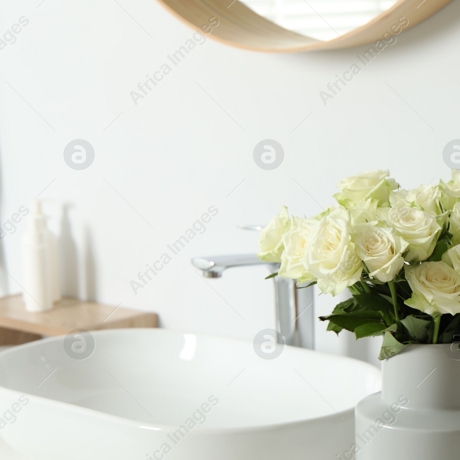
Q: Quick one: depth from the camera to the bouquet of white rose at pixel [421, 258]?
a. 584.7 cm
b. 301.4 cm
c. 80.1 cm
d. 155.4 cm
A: c
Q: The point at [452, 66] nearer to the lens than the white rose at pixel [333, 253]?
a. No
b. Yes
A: a
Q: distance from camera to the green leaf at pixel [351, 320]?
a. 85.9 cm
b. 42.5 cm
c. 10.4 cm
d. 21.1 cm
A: a
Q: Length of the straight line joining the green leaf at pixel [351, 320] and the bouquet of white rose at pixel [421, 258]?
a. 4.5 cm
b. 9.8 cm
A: b
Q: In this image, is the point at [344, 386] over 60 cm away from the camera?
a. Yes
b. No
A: a
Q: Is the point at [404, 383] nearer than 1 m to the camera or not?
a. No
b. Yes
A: b
